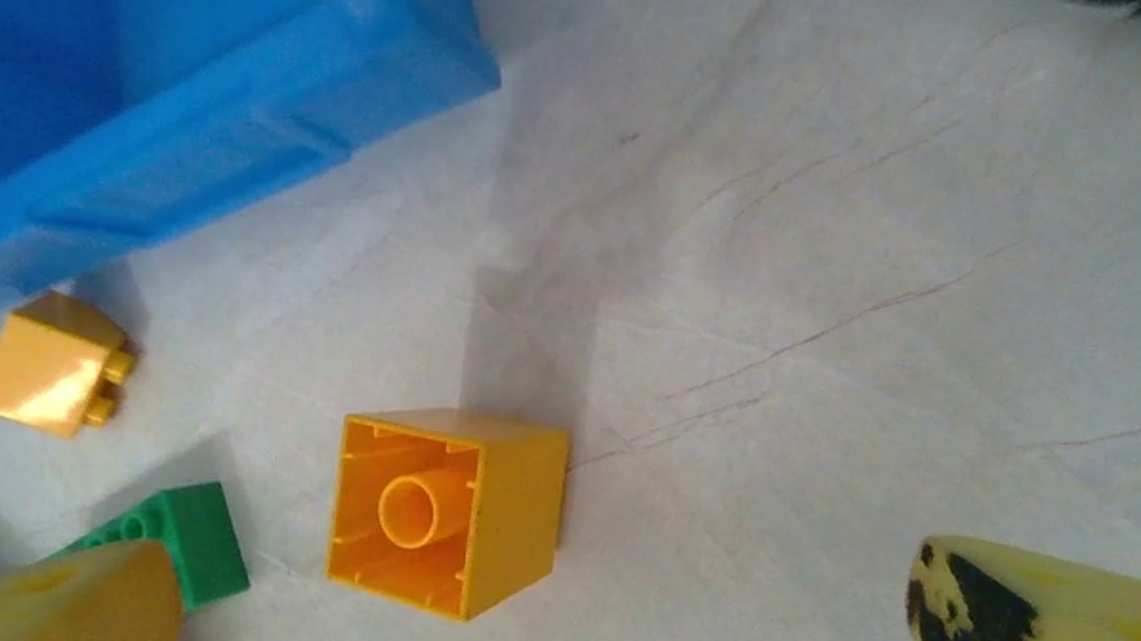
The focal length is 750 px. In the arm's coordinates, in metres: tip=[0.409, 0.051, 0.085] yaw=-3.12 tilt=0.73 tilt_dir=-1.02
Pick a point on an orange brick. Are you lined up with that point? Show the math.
Orange brick: at (447, 512)
Going straight down, the gripper lands at: (681, 510)
Offset right in the image ≈ -0.035 m
Offset up in the image ≈ 0.002 m
Image right, in the arm's axes = (cos(yaw), sin(yaw)) = (cos(-3.12), sin(-3.12)) = (-1.000, -0.022)
Image up, in the arm's axes = (-sin(yaw), cos(yaw)) = (0.022, -1.000)
Move = offset right × image right + offset up × image up = -0.035 × (-1.000, -0.022) + 0.002 × (0.022, -1.000) = (0.035, -0.001) m
Goal = tip + move = (0.409, 0.051) + (0.035, -0.001) = (0.444, 0.050) m
Distance to move = √(0.035² + (-0.001)²) = 0.035 m
Lined up (within 0.02 m)? 0.035 ≥ 0.02, so no
